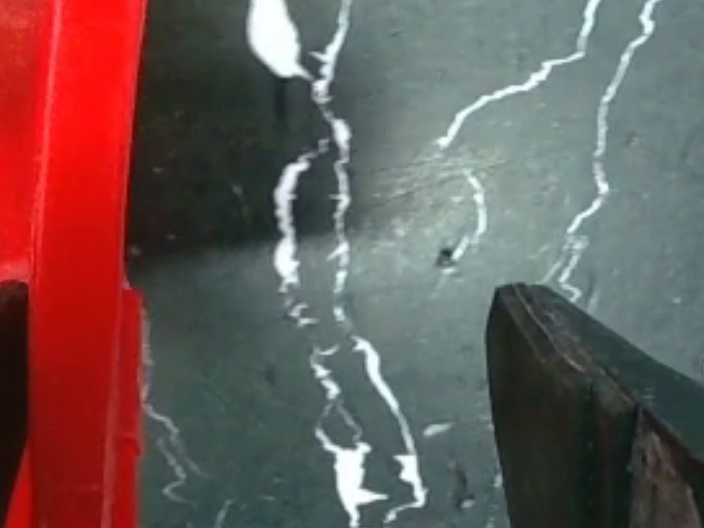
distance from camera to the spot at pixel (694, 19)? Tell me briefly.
The spot at pixel (694, 19) sits about 19.8 centimetres away.

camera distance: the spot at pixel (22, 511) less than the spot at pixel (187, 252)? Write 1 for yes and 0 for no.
1

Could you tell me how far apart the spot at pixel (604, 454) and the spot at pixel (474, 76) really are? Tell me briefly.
About 11.4 centimetres apart.

